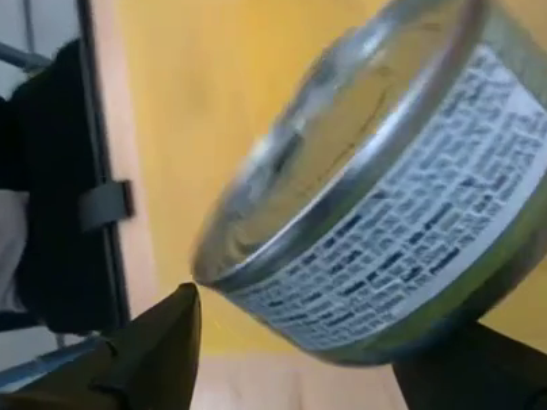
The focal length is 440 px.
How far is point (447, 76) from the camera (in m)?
0.06
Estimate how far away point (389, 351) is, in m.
0.07
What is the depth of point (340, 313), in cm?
6.9
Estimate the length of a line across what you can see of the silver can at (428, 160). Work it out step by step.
Real span ~ 6.2 cm
Endpoints: (296, 347), (522, 29)
Apparent span = sqrt((522 - 296)**2 + (347 - 29)**2) = 390 px
